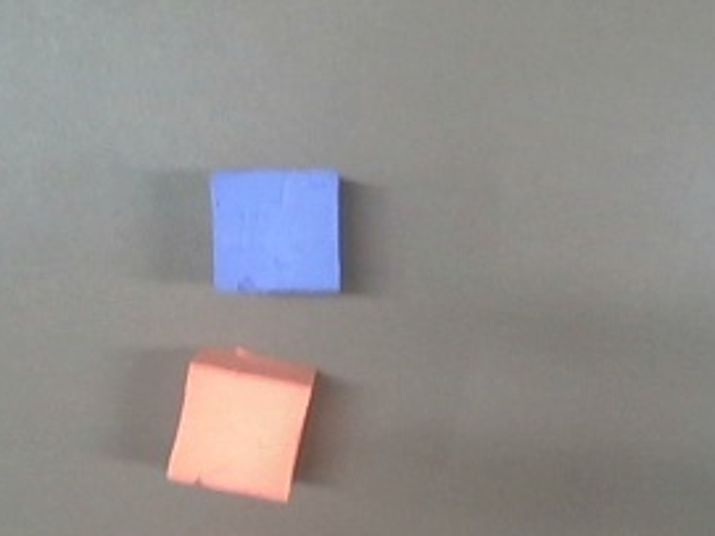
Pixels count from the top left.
The spot at pixel [368, 172] is how far from the spot at pixel [373, 476]? Use cm. Just the number.
Answer:
17.1
How far does the camera sit from the spot at pixel [368, 172]? Use cm. Just the number.
Answer:
56.6
Estimate how far from the lens the spot at pixel [565, 442] is. Use cm. Just the number.
Answer:
57.9
Camera distance of the spot at pixel [22, 217]? Use cm. Just the number.
Answer:
56.2
What is the distance between the spot at pixel [565, 442] and the spot at pixel [386, 526], measured point to point? Use cm. Just the number.
Answer:
11.4
How far from the camera would you say the spot at pixel [373, 476] is? Use cm. Just the number.
Answer:
57.7
How far is the spot at pixel [386, 526] from me, looking through this camera? Use cm. Just the number.
Answer:
57.9
So how far away from us is the spot at pixel [331, 165] in this picture? Use cm. Just the number.
Answer:
56.5
